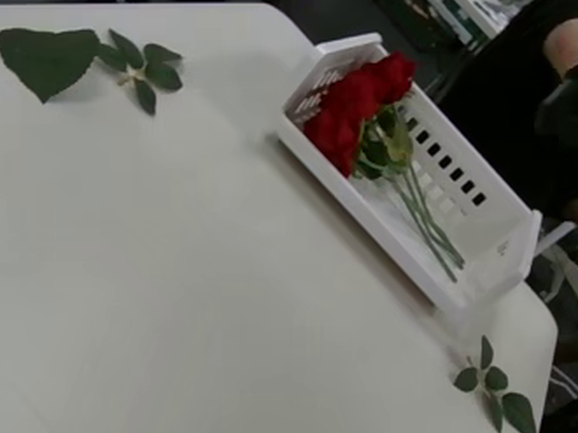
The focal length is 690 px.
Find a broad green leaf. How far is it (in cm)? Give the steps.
Position in the image: (48, 65)
Edge pixels: (5, 65), (87, 67)
Size in pixels = √((87 - 5)² + (67 - 65)²) = 82 px
Physical size ≈ 7.0 cm
Depth = focal length · physical size / size in pixels = 690 · 7.0 / 82 = 58.9 cm
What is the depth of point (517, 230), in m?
0.979
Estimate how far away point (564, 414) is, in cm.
121.6
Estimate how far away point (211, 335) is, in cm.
57.0
